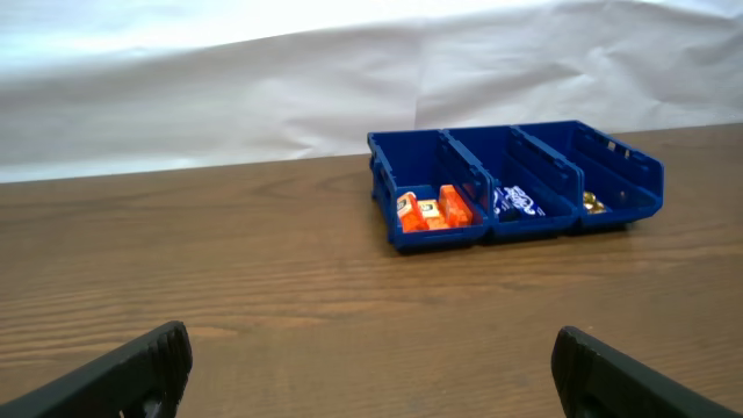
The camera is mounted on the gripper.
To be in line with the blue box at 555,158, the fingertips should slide 18.9 centimeters right.
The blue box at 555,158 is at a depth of 41.2 centimeters.
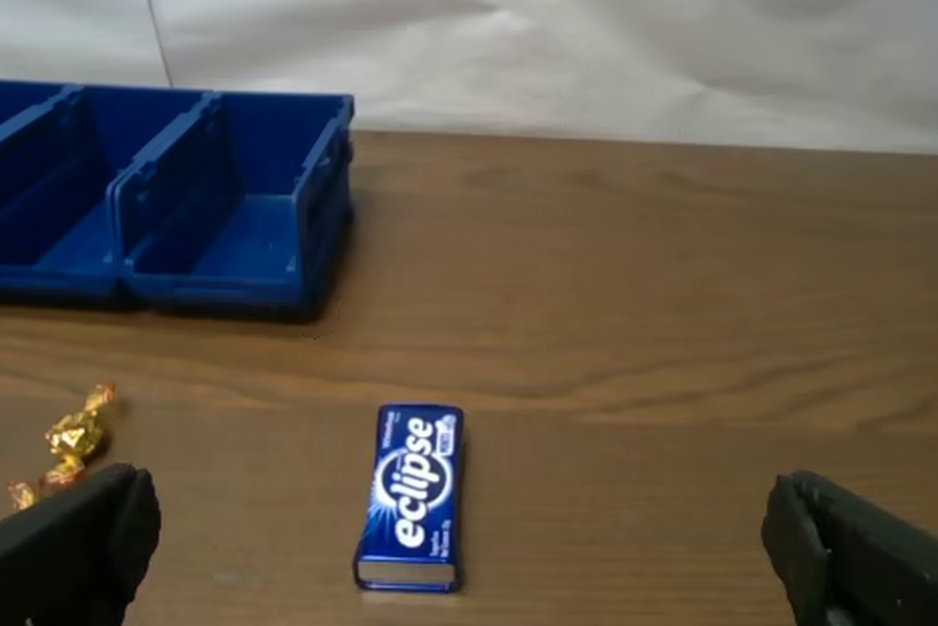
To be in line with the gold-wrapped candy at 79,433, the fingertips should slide 17.4 centimeters left.
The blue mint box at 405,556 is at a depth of 24.1 centimeters.
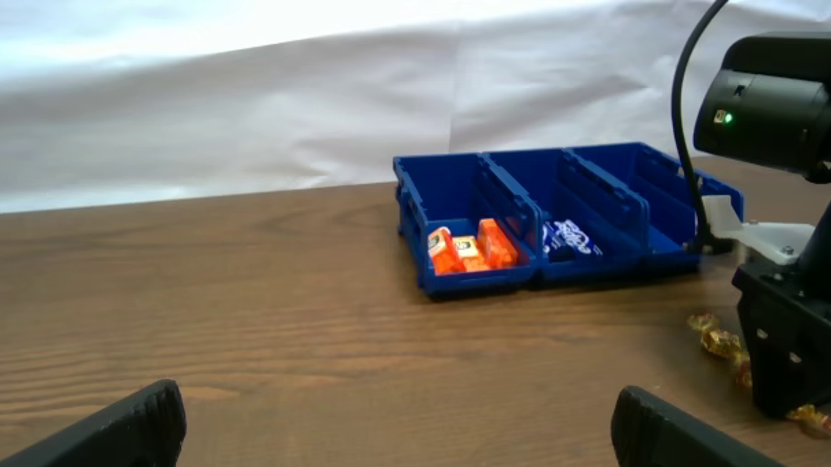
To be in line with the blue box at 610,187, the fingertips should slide 18.7 centimeters right.
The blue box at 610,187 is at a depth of 41.9 centimeters.
